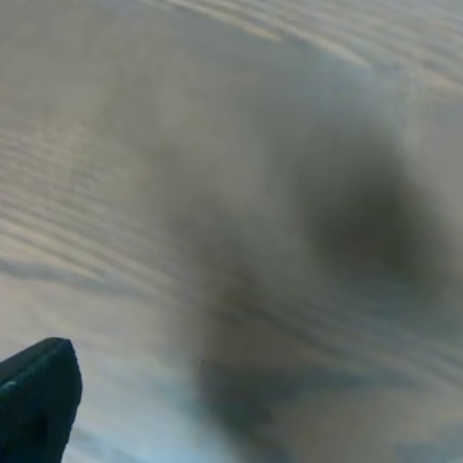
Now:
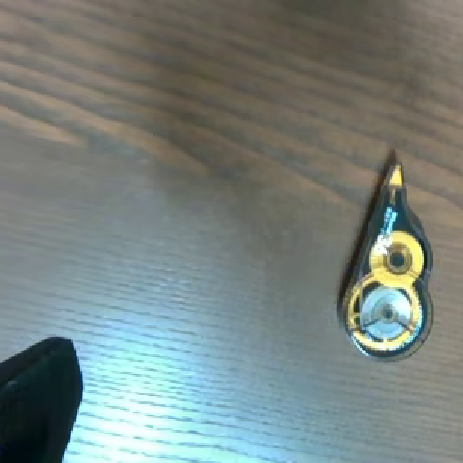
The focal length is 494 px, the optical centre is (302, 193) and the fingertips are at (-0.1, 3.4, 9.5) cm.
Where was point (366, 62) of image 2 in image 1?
out of view
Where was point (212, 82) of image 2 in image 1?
[374, 16]
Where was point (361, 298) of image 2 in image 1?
out of view
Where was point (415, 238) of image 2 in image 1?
out of view
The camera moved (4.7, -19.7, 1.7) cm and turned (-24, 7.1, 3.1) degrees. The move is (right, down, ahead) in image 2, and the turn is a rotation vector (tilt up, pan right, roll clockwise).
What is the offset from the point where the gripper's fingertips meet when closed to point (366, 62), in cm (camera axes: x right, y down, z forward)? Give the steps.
In image 1: out of view, so can't triangulate
Depth by eye: about 26.1 cm
Right of the camera = (x - centre x) * depth / focal length = (366 - 302) * 26.1 / 494 = 3.4 cm
Down from the camera = (y - centre y) * depth / focal length = (62 - 193) * 26.1 / 494 = -6.9 cm
Offset = (right, down, depth) - fingertips = (3.4, -6.9, 26.1) - (-0.1, 3.4, 9.5) = (3.5, -10.3, 16.6) cm
If I closed now, would that point be between the fingertips? no
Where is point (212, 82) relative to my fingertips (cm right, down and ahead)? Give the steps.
In image 1: (374, 16)
Lens distortion: small
Corrected for the turn = (374, 16) rotated by (24, -7.1, -3.1) degrees = (304, -279)
Parallax in y = -279 - 82 = -361 px
Pixels from centre = -279 - 193 = -472 px
Depth = (focal length * move down - pixels from centre * move ahead) / parallax = (494 * (-19.7) - (-472) * 1.7) / (-361) = (-9731.8 - (-802.4)) / (-361) = -8929.4 / (-361) = 24.7 cm
Right of the camera = (x - centre x) * depth / focal length = (212 - 302) * 24.7 / 494 = -4.5 cm
Down from the camera = (y - centre y) * depth / focal length = (82 - 193) * 24.7 / 494 = -5.5 cm
Offset = (right, down, depth) - fingertips = (-4.5, -5.5, 24.7) - (-0.1, 3.4, 9.5) = (-4.4, -8.9, 15.2) cm
If I closed now, would that point be between the fingertips? no
